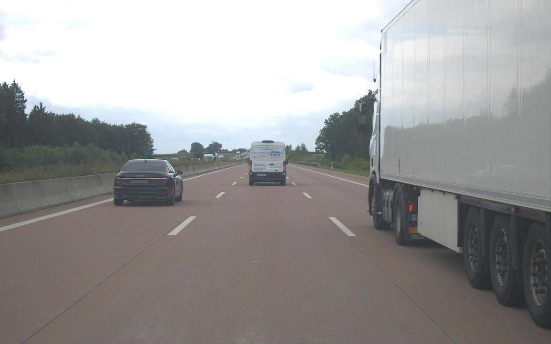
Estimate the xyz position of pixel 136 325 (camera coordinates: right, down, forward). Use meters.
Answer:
(-1.24, 1.41, 8.88)

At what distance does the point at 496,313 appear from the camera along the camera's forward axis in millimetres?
9829

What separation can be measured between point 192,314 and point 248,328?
936 mm

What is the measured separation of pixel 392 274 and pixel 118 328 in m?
5.26

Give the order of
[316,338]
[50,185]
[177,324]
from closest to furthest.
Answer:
[316,338]
[177,324]
[50,185]

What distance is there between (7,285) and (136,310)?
246cm

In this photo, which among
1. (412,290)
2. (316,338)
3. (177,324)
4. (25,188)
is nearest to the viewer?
(316,338)

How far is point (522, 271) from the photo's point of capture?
946 centimetres

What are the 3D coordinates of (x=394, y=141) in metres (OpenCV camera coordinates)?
(2.29, -0.52, 18.64)

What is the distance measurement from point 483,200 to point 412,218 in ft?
18.6

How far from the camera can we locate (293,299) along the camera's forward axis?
10.6 meters

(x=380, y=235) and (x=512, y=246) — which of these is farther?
(x=380, y=235)

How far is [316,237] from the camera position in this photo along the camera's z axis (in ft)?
61.2

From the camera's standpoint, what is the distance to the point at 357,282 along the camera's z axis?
476 inches

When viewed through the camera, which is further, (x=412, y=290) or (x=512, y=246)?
(x=412, y=290)

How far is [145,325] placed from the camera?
29.0 ft

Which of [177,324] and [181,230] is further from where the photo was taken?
[181,230]

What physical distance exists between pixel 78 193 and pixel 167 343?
83.1ft

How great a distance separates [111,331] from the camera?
8.62 m

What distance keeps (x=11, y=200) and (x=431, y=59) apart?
1378cm

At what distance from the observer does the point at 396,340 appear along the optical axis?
8237 mm

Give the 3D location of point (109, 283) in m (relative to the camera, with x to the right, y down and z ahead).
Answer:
(-1.96, 1.37, 11.73)

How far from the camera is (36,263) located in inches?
552
